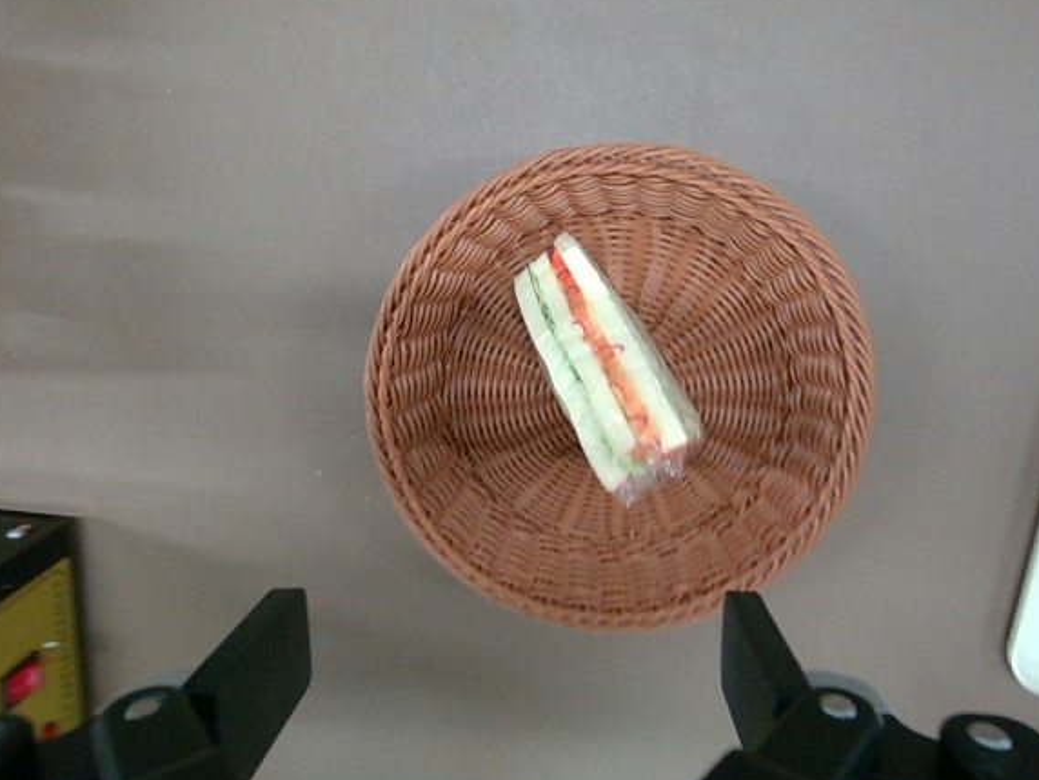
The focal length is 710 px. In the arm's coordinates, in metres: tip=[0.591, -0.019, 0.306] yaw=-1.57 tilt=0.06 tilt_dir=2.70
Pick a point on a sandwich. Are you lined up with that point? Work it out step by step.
Sandwich: pixel (603, 373)
Spot straight below the gripper: (557, 389)
Error right in the picture ≈ 0.024 m
Error up in the picture ≈ 0.009 m
Picture right, in the arm's axes = (cos(yaw), sin(yaw)) = (cos(-1.57), sin(-1.57)) = (0.001, -1.000)
Picture up, in the arm's axes = (-sin(yaw), cos(yaw)) = (1.000, 0.001)
Move = error right × picture right + error up × picture up = 0.024 × (0.001, -1.000) + 0.009 × (1.000, 0.001) = (0.009, -0.024) m
Goal = tip + move = (0.591, -0.019) + (0.009, -0.024) = (0.600, -0.043) m
Length of the move = √(0.009² + (-0.024)²) = 0.026 m
Lined up (within 0.02 m)? 0.026 ≥ 0.02, so no
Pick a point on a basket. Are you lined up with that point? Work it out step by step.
Basket: pixel (767, 295)
Spot straight below the gripper: (557, 389)
Error right in the picture ≈ 0.126 m
Error up in the picture ≈ 0.039 m
Picture right, in the arm's axes = (cos(yaw), sin(yaw)) = (cos(-1.57), sin(-1.57)) = (0.001, -1.000)
Picture up, in the arm's axes = (-sin(yaw), cos(yaw)) = (1.000, 0.001)
Move = error right × picture right + error up × picture up = 0.126 × (0.001, -1.000) + 0.039 × (1.000, 0.001) = (0.039, -0.126) m
Goal = tip + move = (0.591, -0.019) + (0.039, -0.126) = (0.630, -0.145) m
Length of the move = √(0.039² + (-0.126)²) = 0.132 m
Lined up (within 0.02 m)? 0.132 ≥ 0.02, so no
